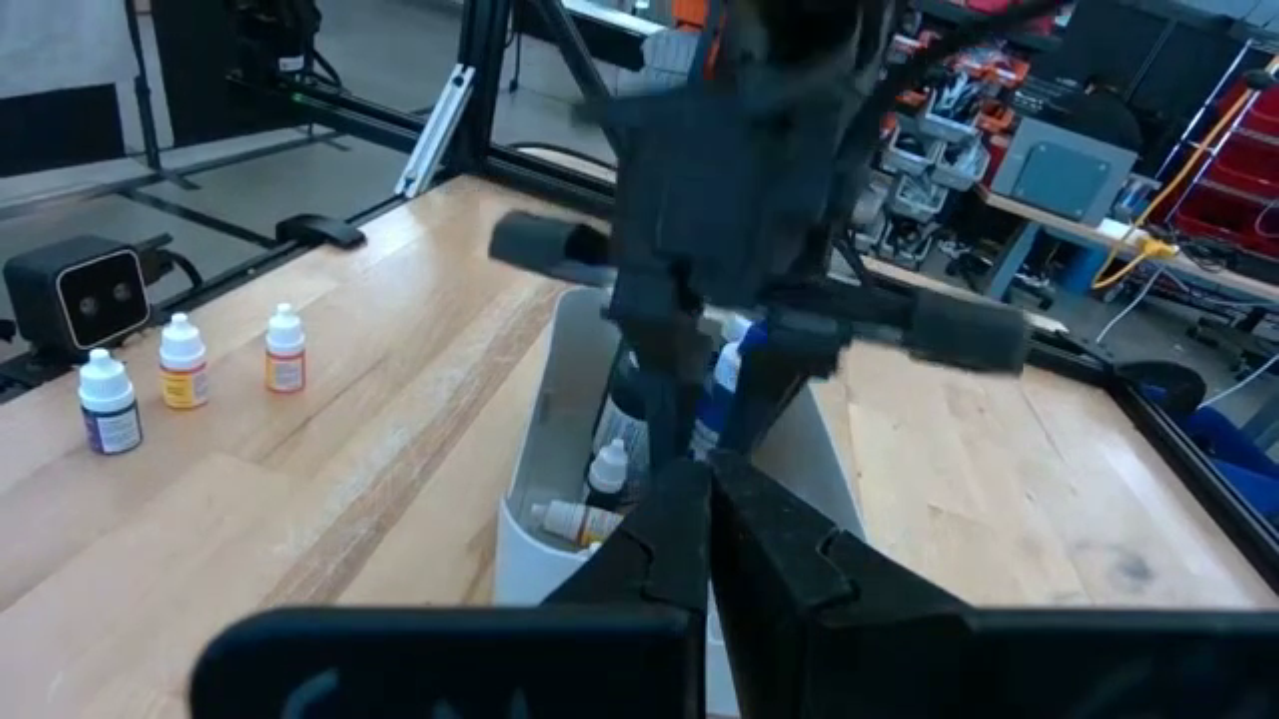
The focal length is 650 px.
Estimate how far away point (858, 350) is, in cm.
58.0
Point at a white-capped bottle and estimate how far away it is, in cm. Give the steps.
Pixel: (286, 340)
Edges: (285, 304), (285, 392)
Apparent size = 392 - 304 = 88 px
True size ≈ 4.7 cm
Distance = focal length × true size / apparent size = 650 × 4.7 / 88 = 34.7 cm
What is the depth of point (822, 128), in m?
0.18
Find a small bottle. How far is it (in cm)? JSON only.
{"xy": [108, 402], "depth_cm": 26.8}
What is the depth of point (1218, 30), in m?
3.10
